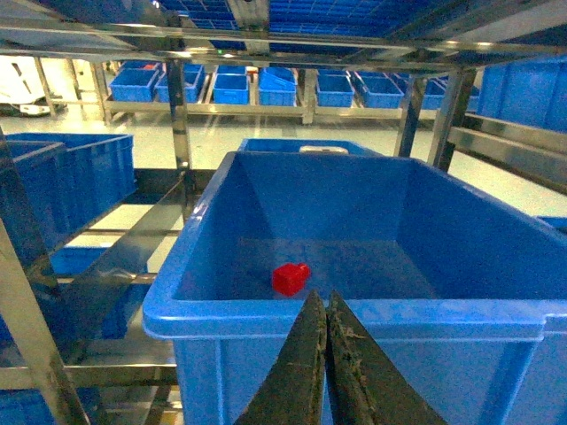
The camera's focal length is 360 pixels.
Distance from camera to the red block at column 291, row 279: does it exceed 0.81 m? (Y/N) -> N
Checking: how far is the surface at column 467, row 385 from my camera right now? (Unit: meters) -> 0.239
Estimate the camera's range to the surface at column 210, row 312. (Unit: meters) -> 0.200
